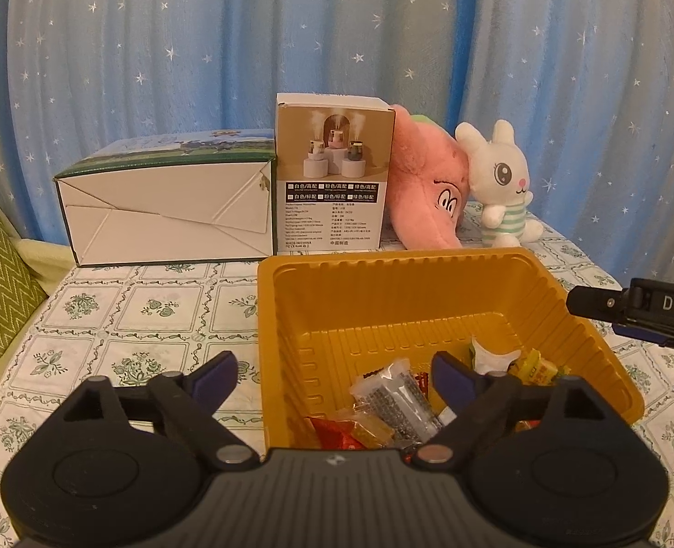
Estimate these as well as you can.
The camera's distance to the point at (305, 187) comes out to 15.2 inches.
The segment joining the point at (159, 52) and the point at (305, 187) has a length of 20.1 inches.
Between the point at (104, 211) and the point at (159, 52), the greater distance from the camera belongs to the point at (159, 52).
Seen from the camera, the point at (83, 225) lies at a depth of 13.0 inches.
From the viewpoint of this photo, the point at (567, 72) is 20.5 inches away.
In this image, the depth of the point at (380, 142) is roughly 14.6 inches.
